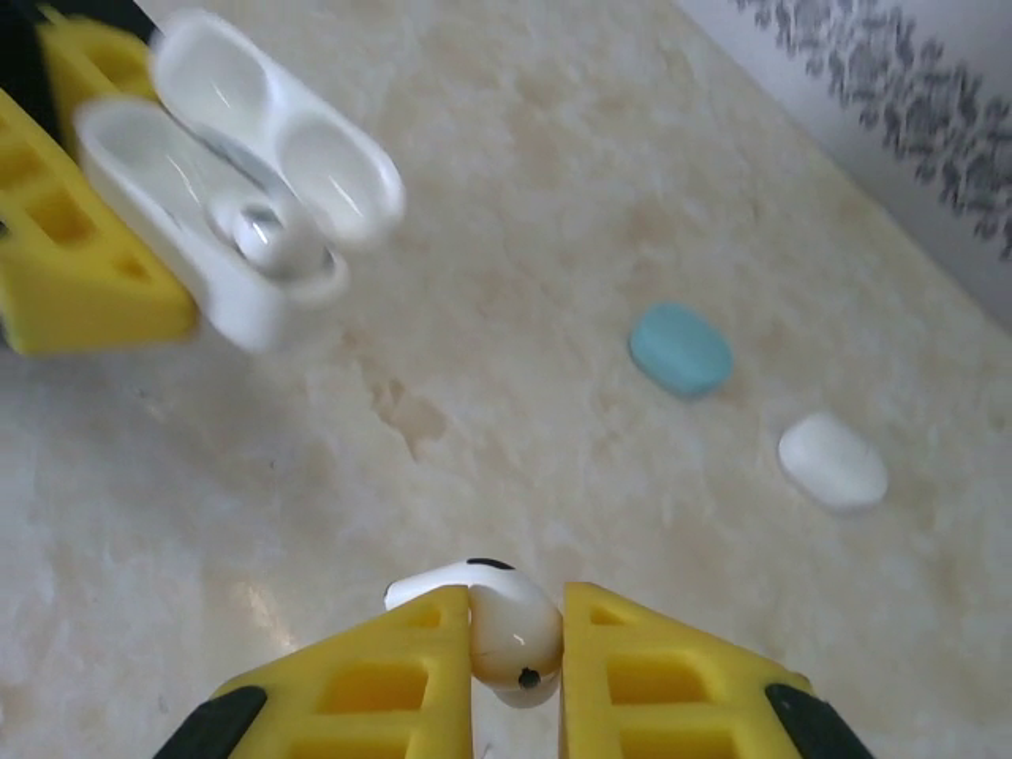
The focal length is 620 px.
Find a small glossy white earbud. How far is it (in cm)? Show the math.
Location: (272, 230)
Endpoints: (231, 196), (316, 270)
Apparent span = √((316 - 231)² + (270 - 196)²) = 113 px
True span ≈ 2.1 cm
Distance from the camera = focal length · true span / apparent span = 620 · 2.1 / 113 = 11.5 cm
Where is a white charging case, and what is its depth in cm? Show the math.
Location: (241, 127)
Endpoints: (163, 259), (319, 100)
Apparent span = √((319 - 163)² + (259 - 100)²) = 223 px
True span ≈ 4.5 cm
Distance from the camera = focal length · true span / apparent span = 620 · 4.5 / 223 = 12.5 cm
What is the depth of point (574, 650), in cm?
7.1
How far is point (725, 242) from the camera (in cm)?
43.5
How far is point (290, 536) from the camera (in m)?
0.278
